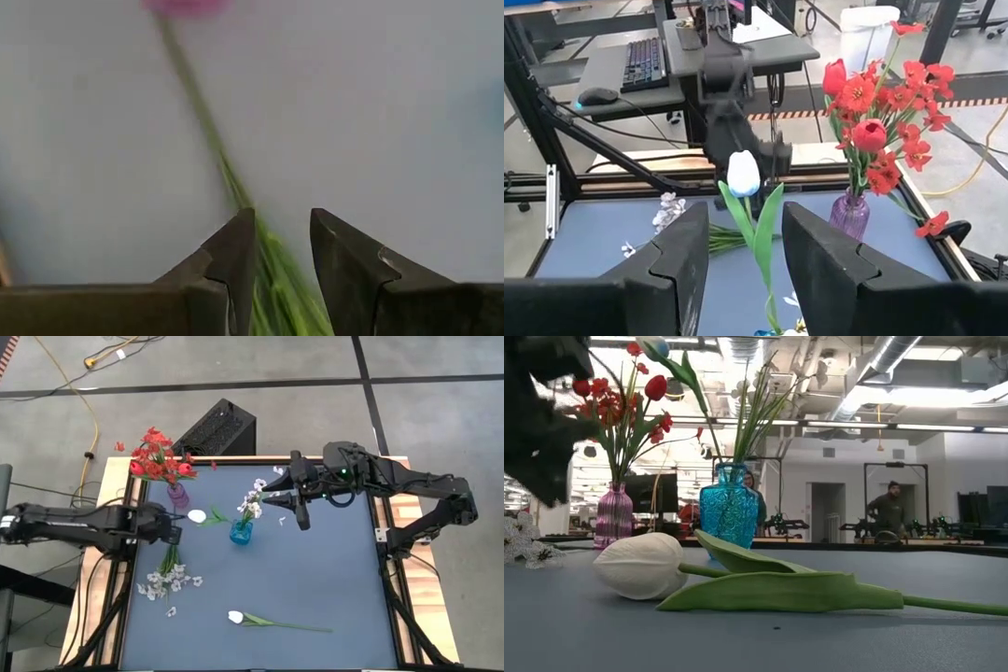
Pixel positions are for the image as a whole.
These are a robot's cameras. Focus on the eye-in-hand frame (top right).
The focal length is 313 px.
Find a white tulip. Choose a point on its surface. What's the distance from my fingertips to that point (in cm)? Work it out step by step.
Where the fingertips would meet: pixel (747, 216), depth: about 10.9 cm
White tulip: pixel (741, 173), depth: about 40.9 cm
Ahead = object depth - fingertip depth = 40.9 - 10.9 = 30.0 cm
Right of the fingertips: about 2.1 cm
Down from the fingertips: about -0.4 cm
Total distance = sqrt(ahead^2 + right^2 + down^2) = sqrt(30.0^2 + 2.1^2 + (-0.4)^2) = 30.1 cm
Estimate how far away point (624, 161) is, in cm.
65.5
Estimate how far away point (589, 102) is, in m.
0.929
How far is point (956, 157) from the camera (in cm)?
207.5
